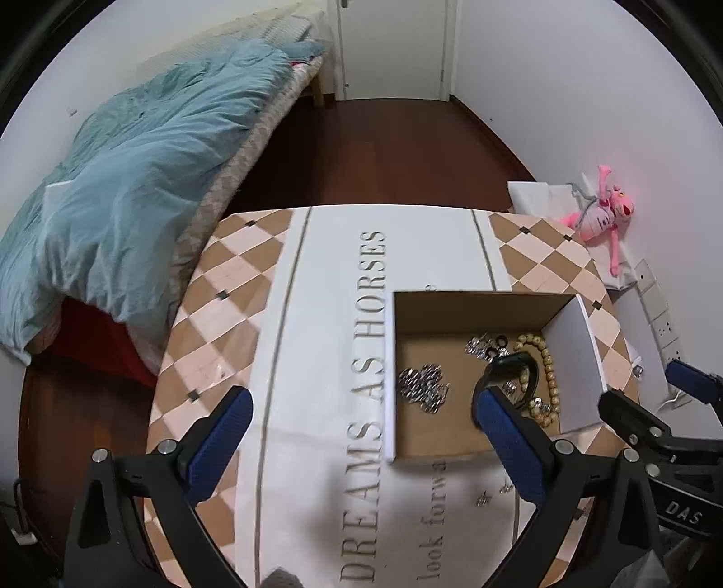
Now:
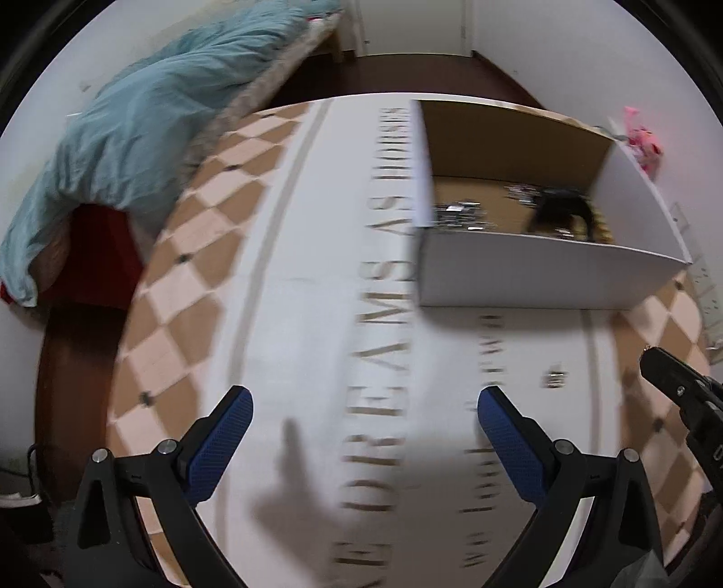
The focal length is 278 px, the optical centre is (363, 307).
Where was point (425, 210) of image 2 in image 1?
[389, 446]
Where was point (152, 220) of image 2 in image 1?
[152, 333]
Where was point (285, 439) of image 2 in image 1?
[300, 540]
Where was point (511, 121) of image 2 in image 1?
[473, 300]
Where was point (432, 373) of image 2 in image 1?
[395, 502]
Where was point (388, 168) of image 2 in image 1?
[365, 323]
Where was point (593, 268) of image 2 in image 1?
hidden
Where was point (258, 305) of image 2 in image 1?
[268, 451]
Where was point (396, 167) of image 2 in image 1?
[372, 321]
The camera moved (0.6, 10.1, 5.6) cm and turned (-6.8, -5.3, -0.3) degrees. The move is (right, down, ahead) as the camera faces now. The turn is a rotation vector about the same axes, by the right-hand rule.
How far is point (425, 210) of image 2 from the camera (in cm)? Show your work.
Match in image 1: (389, 446)
Lens distortion: too large to triangulate
Estimated depth ≈ 9.9 cm
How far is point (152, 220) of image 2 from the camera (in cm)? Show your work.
Match in image 1: (152, 333)
Lens distortion: too large to triangulate
Estimated depth ≈ 25.4 cm
